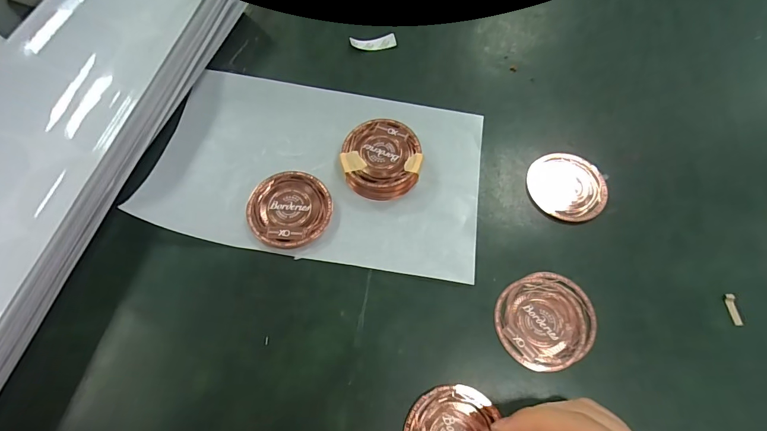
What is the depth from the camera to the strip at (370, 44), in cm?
35.8
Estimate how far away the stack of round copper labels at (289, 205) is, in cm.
27.8
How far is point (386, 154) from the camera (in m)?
0.28
